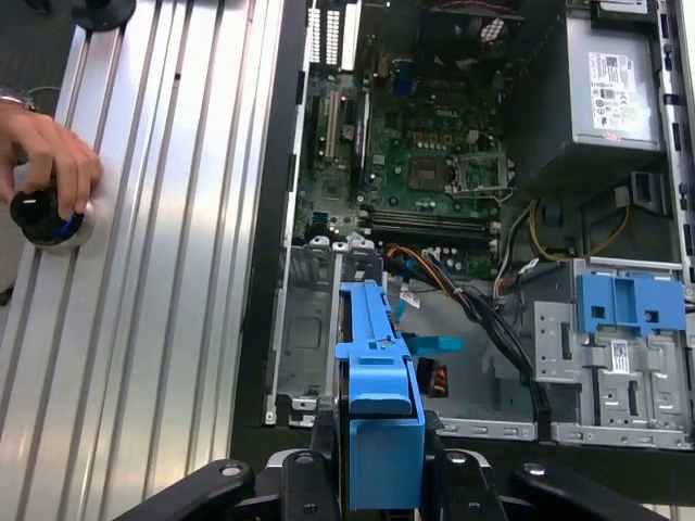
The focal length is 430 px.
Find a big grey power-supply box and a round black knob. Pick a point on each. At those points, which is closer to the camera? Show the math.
Big grey power-supply box: at (608, 98), depth ≈ 38.0 cm
Round black knob: at (43, 217), depth ≈ 44.1 cm
Depths: 38.0 < 44.1
Closer to the camera: big grey power-supply box
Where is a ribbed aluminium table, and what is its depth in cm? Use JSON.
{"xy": [164, 271], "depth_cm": 48.3}
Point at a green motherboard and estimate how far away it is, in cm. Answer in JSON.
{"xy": [425, 164], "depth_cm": 51.0}
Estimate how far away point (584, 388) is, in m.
0.322
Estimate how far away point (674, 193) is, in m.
0.352
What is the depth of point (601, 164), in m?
0.401
